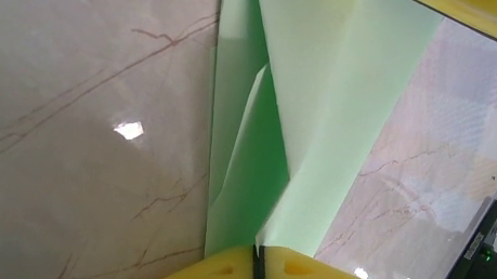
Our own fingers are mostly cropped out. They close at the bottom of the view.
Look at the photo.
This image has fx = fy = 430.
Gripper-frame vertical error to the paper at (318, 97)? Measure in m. Go 0.029 meters up.
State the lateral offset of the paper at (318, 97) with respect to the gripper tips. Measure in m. 0.015 meters right, approximately.
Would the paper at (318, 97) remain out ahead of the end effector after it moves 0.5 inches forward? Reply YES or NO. YES
